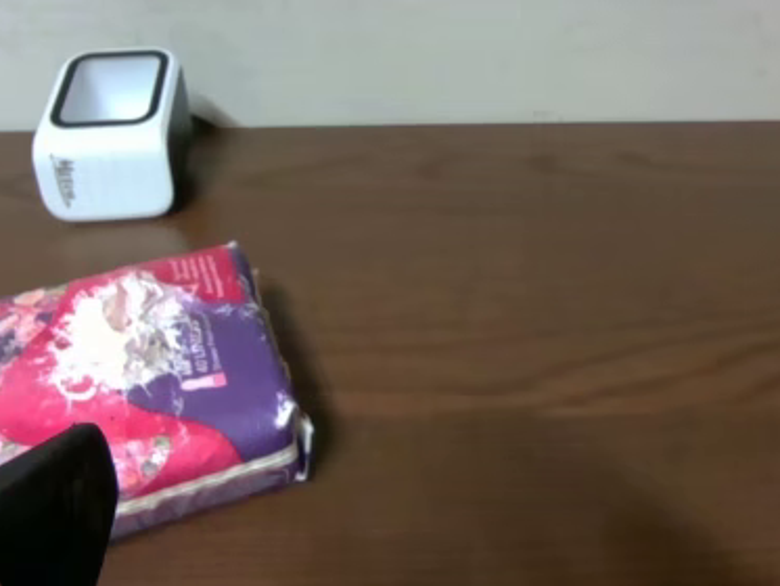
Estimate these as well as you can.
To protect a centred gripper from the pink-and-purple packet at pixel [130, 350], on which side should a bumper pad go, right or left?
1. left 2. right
1.
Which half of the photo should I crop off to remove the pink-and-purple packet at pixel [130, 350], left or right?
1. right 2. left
2.
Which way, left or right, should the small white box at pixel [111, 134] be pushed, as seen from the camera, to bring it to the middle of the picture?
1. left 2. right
2.
